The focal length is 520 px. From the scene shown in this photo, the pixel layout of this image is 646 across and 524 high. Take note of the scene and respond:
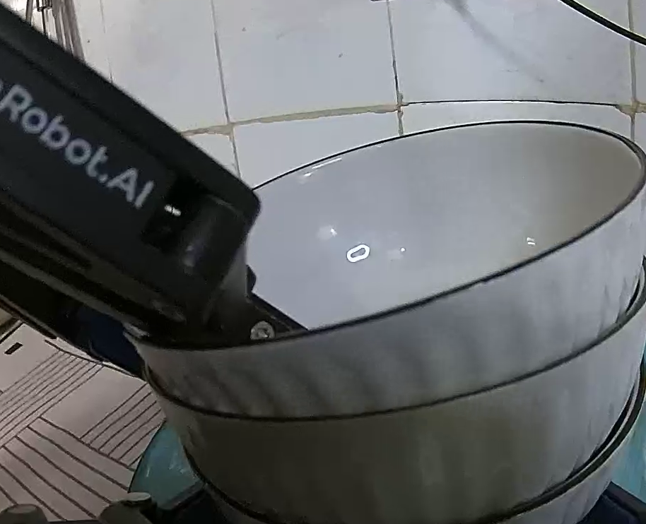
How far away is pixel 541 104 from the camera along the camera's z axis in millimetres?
288

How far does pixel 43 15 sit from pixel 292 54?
324 millimetres

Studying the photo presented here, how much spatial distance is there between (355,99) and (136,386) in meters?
0.237

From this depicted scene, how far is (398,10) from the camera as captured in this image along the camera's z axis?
31.2cm

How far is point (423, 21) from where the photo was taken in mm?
307

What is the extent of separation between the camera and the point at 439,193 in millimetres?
145

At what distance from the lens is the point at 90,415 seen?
282 mm

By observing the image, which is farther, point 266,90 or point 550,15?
point 266,90

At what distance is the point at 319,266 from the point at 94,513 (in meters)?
0.162

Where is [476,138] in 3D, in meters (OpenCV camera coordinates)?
(0.041, -0.035, 0.137)

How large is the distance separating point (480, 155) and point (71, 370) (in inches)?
12.53

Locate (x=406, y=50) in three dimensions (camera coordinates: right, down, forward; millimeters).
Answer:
(49, -140, 321)

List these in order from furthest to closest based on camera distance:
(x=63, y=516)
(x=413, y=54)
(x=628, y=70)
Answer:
1. (x=413, y=54)
2. (x=628, y=70)
3. (x=63, y=516)

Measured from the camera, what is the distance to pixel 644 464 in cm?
13.8

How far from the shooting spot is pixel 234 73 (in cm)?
40.1

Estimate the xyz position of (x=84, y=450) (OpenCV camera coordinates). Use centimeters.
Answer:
(-13.4, 9.6, 25.2)

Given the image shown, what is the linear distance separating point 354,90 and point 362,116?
0.066 feet

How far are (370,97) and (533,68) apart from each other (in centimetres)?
11.3

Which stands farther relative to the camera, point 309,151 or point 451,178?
point 309,151

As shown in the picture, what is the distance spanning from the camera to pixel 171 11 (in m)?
0.408

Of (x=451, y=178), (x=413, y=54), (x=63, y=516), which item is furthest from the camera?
(x=413, y=54)

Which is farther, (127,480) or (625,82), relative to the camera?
(625,82)

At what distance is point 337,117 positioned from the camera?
0.368 m
